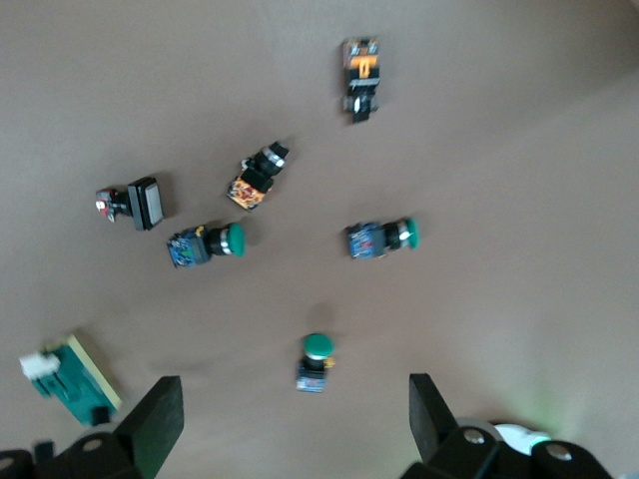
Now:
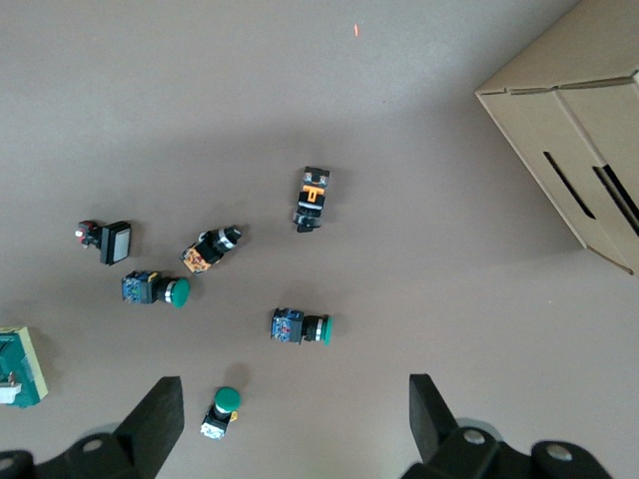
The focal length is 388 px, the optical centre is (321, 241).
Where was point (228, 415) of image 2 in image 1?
[323, 363]
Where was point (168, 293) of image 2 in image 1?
[224, 244]
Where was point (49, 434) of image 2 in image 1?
hidden
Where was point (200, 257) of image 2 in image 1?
[250, 188]
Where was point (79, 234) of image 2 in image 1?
[101, 205]
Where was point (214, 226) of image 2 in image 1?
[253, 149]
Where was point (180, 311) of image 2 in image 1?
[242, 260]
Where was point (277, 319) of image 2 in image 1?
[353, 236]
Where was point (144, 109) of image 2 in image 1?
[131, 24]
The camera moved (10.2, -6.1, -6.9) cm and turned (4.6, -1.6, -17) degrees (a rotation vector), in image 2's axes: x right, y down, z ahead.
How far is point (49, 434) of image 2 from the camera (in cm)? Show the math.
Match in image 1: hidden, so can't triangulate
Estimated depth ≈ 62.6 cm
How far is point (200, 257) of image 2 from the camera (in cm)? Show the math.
Match in image 1: (250, 188)
Lens distortion: small
Without the rotation = (250, 188) rotated by (-4.6, 1.6, 17) degrees = (275, 203)
Parallax in x = 275 - 200 = 75 px
Pixels from centre = 275 - 321 = -46 px
Depth = (focal length × move right - pixels from centre × move ahead) / parallax = (388 × 10.2 - (-46) × (-6.9)) / 75 = (3957.6 - 317.4) / 75 = 3640.2 / 75 = 48.5 cm
